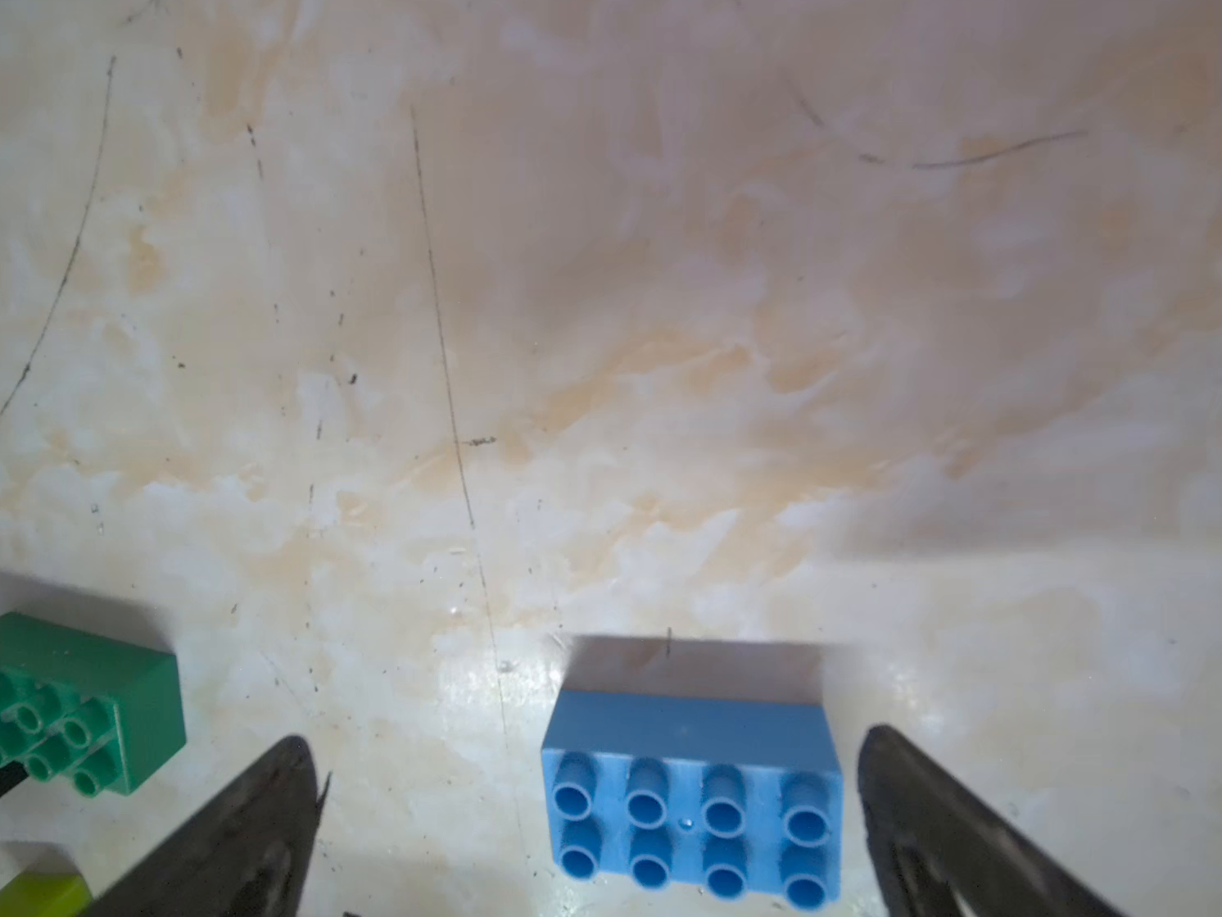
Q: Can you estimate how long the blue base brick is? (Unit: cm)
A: 6.1
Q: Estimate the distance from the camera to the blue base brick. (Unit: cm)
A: 11.7
